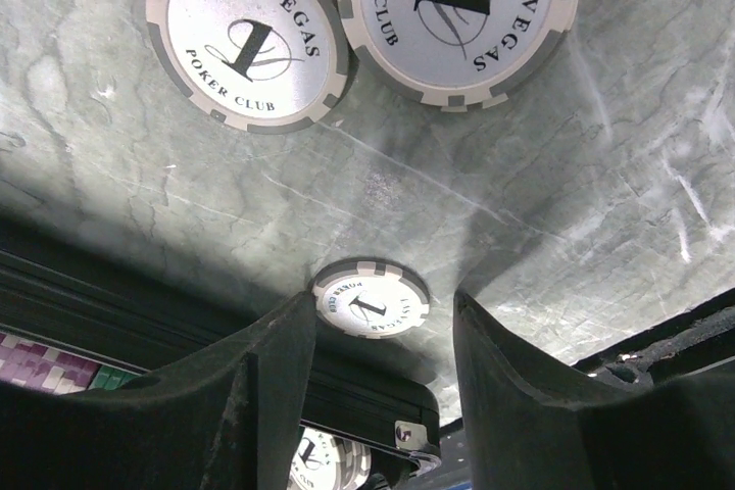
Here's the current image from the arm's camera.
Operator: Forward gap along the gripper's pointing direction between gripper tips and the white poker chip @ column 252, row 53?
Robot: ~0.5 centimeters.
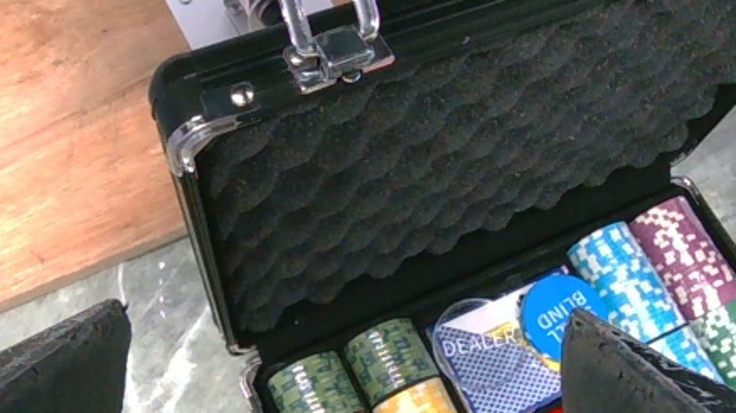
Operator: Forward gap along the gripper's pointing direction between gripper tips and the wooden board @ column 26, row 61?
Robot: ~29.0 centimeters.
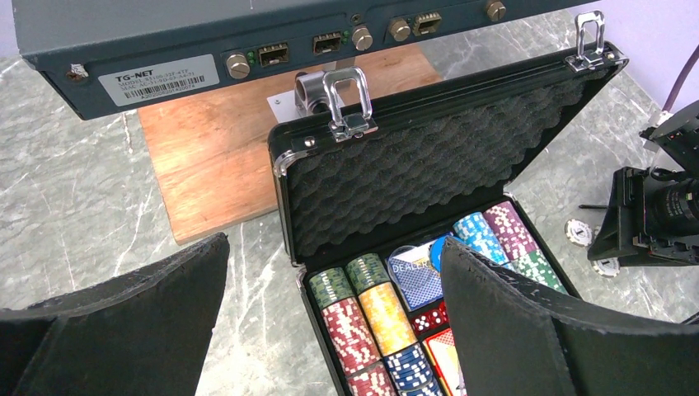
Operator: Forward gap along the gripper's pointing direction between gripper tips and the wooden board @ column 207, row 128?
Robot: ~30.0 centimeters.
